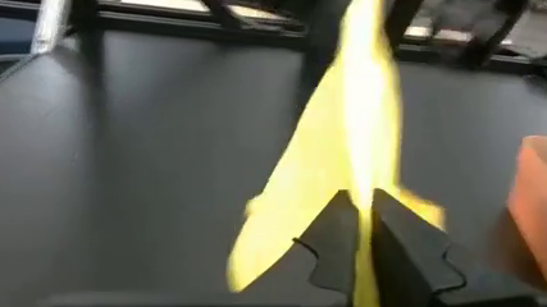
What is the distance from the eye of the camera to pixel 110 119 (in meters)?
0.441

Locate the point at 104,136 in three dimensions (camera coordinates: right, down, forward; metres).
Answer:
(-0.161, -0.017, 0.416)

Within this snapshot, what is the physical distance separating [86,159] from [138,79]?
15.9 centimetres

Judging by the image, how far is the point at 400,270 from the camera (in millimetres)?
72

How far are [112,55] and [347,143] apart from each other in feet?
1.726

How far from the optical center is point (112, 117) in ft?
1.454

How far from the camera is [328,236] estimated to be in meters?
0.076

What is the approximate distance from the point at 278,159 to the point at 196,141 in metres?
0.084

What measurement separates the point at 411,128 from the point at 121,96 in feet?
1.090

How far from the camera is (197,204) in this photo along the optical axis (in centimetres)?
34.9

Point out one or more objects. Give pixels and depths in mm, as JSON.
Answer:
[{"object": "towel", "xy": [355, 179], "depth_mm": 96}]

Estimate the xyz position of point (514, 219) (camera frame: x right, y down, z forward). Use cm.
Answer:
(21.8, 6.0, 35.6)

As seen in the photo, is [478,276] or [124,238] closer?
[478,276]

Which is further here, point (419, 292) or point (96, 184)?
point (96, 184)

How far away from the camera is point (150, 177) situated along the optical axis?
0.372m

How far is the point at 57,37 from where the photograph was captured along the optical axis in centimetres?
57.9

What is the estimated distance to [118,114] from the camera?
44.9 cm
